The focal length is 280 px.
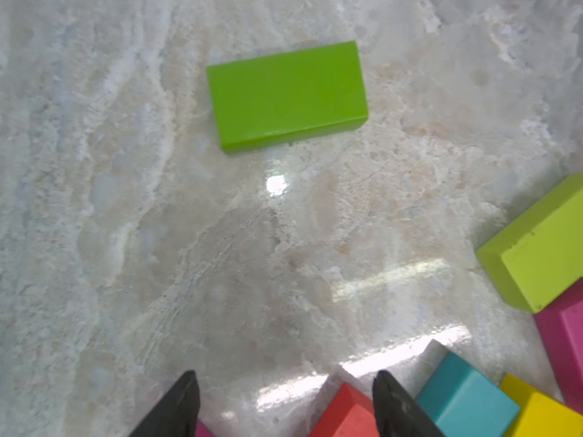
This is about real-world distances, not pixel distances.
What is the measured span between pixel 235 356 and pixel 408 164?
11.2 centimetres

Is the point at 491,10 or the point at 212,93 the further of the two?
the point at 491,10

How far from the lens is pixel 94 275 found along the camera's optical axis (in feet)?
0.386

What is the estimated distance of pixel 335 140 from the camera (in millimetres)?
126

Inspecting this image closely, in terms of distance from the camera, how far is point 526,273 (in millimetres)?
121

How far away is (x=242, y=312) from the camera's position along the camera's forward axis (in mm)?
123

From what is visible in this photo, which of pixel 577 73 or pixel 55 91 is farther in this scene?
pixel 577 73

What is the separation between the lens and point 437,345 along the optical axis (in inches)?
5.21

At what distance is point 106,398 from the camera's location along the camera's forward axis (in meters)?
0.119

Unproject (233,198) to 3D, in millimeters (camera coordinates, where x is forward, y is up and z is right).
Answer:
(122, 8, -26)

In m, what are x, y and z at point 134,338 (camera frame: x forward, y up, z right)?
(0.119, -0.048, -0.068)

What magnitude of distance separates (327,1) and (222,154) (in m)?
0.079

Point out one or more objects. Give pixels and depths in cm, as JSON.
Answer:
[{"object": "green block", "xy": [286, 95], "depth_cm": 10.9}, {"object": "red block", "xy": [340, 431], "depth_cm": 11.4}]

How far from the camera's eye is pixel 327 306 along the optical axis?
0.127 metres

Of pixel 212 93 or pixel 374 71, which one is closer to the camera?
pixel 212 93

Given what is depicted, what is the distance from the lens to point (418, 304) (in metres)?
0.131

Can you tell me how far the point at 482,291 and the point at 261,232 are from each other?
4.26 inches

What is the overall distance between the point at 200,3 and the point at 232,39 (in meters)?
0.019
